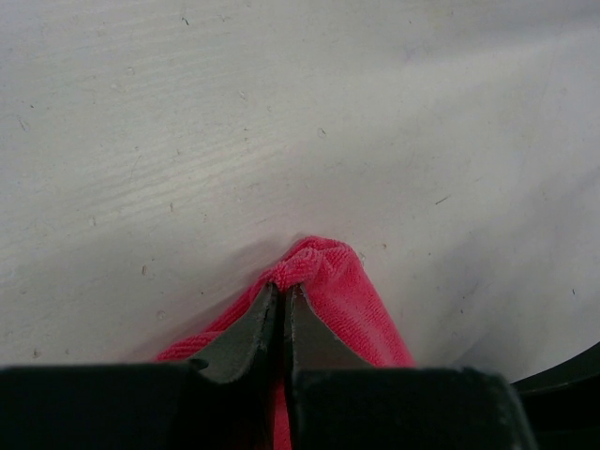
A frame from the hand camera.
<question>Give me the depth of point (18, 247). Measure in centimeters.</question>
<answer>12.5cm</answer>
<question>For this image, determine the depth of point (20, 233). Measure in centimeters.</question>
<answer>12.5cm</answer>
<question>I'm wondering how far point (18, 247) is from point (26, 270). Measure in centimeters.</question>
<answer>0.9cm</answer>
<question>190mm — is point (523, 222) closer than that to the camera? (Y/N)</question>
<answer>N</answer>
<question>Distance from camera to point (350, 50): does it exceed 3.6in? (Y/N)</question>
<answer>Y</answer>
